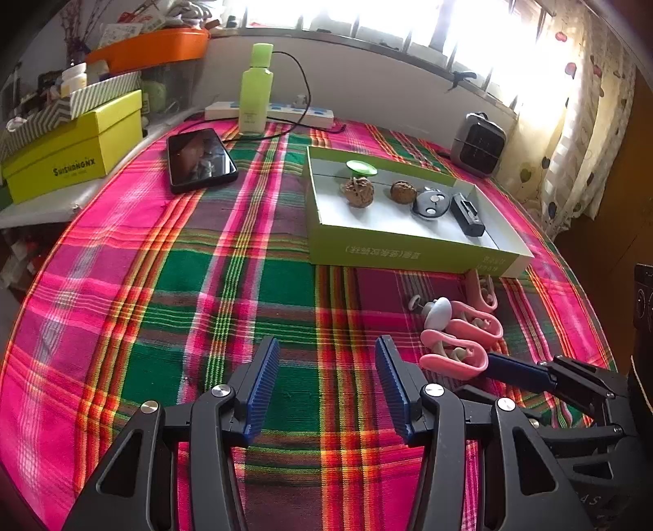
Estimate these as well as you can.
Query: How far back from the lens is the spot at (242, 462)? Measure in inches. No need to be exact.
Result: 4
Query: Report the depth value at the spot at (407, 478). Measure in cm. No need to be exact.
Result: 10
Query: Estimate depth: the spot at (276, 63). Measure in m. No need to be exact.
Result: 0.44
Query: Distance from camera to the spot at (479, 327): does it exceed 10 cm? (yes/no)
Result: Yes
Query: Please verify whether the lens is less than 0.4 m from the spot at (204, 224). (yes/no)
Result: Yes
